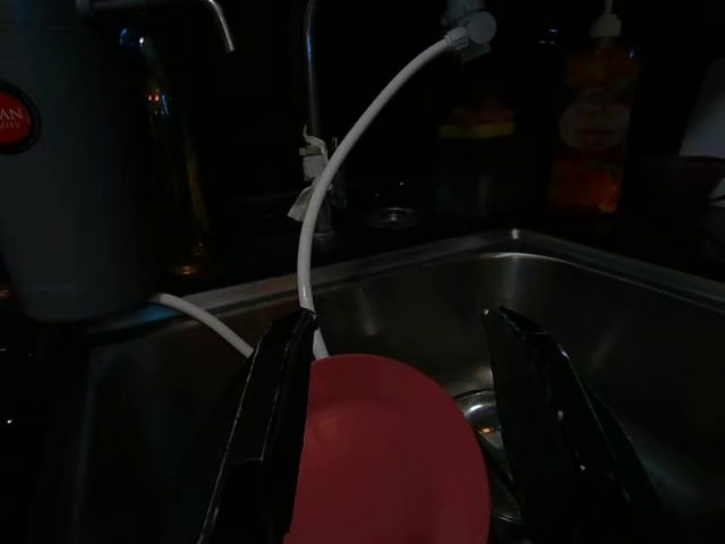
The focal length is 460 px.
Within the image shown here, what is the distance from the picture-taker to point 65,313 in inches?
14.00

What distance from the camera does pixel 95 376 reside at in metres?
0.35

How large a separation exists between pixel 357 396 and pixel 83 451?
0.18 meters

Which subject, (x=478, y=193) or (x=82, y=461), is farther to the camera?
(x=478, y=193)

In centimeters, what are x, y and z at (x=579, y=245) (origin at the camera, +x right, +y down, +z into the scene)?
(25.1, -2.5, 54.2)

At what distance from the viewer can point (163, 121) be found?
404 millimetres

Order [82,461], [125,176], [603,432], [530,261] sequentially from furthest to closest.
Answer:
[530,261] > [125,176] > [82,461] > [603,432]

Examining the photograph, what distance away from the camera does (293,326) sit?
9.5cm

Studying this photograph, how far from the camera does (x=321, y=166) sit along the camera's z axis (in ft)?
1.64

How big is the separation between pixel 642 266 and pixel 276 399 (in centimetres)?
50.4

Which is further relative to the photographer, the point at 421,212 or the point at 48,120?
the point at 421,212

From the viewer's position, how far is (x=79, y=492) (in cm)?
24.9

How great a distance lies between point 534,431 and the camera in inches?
3.09

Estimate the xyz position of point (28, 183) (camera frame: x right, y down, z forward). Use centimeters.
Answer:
(-23.2, -5.7, 32.0)

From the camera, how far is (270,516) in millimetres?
68

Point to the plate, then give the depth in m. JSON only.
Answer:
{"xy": [385, 455], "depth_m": 0.355}

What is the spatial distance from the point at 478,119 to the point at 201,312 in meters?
0.40

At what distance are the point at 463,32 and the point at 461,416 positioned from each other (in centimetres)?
33.9
